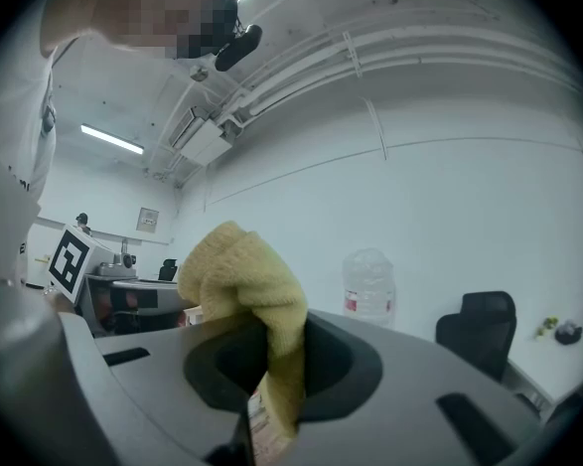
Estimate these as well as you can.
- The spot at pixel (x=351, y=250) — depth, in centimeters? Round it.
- 93 cm
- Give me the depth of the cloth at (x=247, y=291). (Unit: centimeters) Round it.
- 8 cm
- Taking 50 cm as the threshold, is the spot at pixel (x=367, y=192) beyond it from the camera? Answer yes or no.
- yes
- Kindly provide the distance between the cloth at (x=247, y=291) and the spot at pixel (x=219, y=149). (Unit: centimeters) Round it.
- 225 cm
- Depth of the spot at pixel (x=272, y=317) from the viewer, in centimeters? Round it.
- 8 cm
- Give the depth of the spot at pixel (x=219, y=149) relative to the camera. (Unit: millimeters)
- 1771 mm
